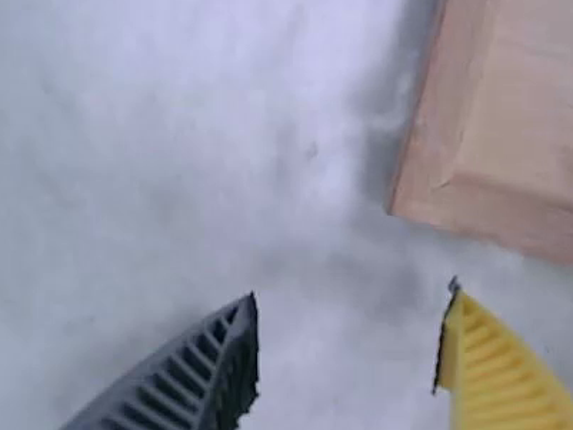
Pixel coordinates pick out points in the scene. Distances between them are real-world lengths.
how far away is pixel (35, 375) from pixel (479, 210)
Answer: roughly 9.7cm
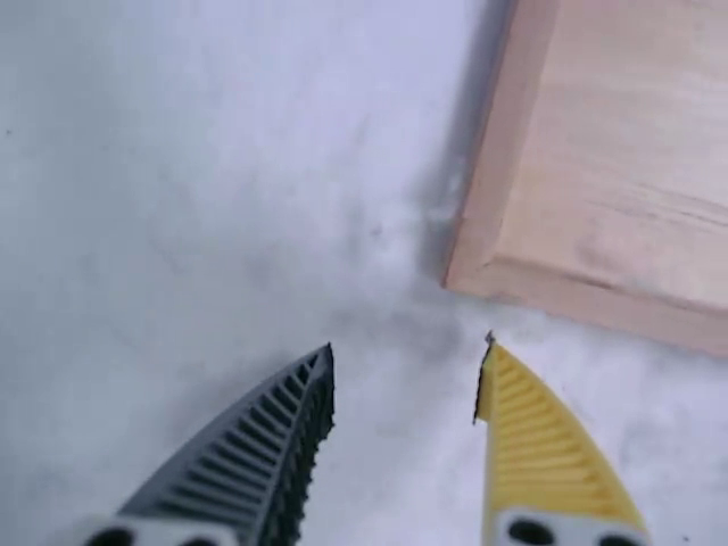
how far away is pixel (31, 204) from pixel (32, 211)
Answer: roughly 0.2cm
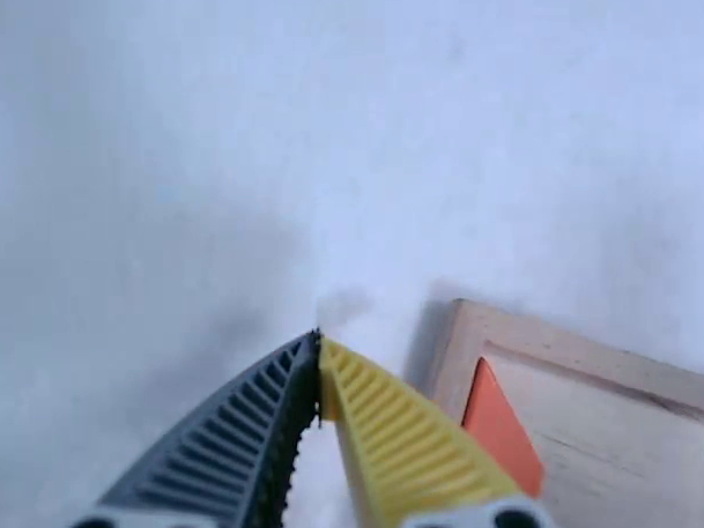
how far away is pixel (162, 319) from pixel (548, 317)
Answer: roughly 11.2cm
